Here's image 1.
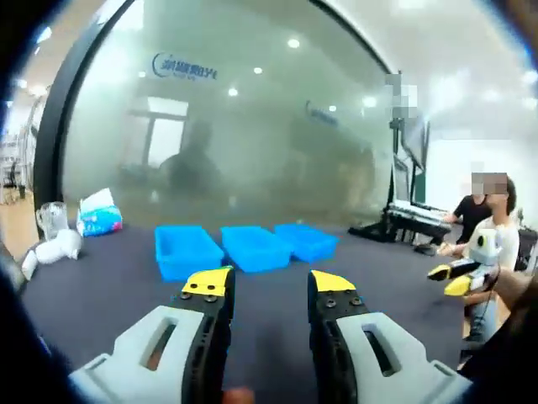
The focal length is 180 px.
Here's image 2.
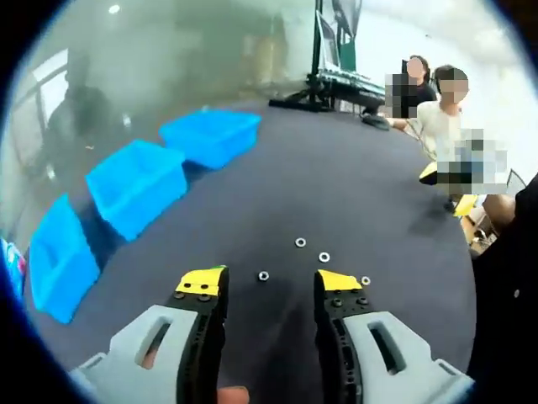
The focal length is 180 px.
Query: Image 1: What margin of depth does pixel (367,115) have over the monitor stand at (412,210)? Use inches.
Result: 16.0 inches.
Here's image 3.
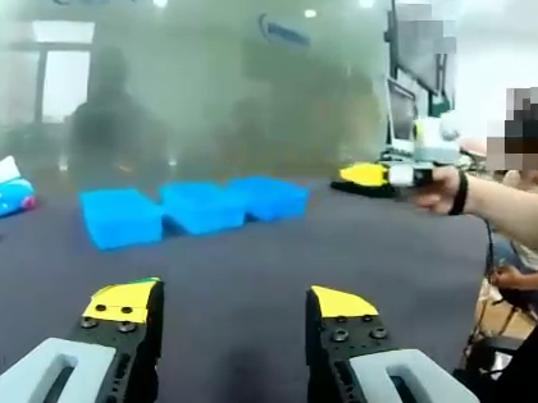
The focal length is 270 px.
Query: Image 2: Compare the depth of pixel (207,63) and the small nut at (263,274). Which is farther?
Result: Pixel (207,63).
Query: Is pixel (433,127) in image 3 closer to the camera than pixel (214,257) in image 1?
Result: No.
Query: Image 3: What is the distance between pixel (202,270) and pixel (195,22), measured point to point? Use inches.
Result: 25.3 inches.
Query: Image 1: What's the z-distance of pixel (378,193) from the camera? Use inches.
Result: 47.9 inches.
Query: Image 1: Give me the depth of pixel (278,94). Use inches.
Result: 24.9 inches.
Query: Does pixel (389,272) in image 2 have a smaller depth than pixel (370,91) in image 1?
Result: Yes.
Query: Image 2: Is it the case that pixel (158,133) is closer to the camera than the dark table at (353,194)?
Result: No.
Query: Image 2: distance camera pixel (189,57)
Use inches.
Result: 15.9 inches.
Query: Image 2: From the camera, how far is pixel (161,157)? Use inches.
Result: 8.1 inches.
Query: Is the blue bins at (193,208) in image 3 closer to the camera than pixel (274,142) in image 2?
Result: No.
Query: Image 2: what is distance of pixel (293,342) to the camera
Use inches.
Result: 3.7 inches.
